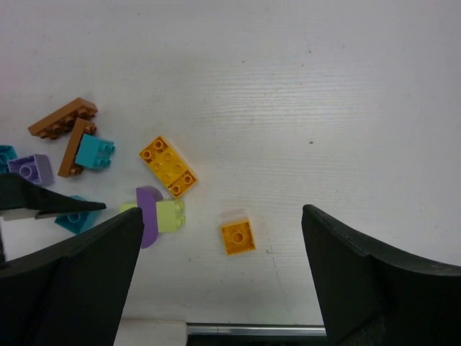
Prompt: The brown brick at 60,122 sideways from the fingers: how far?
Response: 0.172 metres to the left.

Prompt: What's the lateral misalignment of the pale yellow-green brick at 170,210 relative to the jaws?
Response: 0.057 metres to the left.

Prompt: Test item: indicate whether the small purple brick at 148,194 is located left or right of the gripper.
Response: Left.

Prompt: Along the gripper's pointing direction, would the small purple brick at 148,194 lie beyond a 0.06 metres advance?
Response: Yes.

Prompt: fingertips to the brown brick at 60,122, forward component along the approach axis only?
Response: 0.150 metres.

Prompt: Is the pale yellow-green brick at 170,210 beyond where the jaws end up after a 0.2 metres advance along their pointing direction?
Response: No.

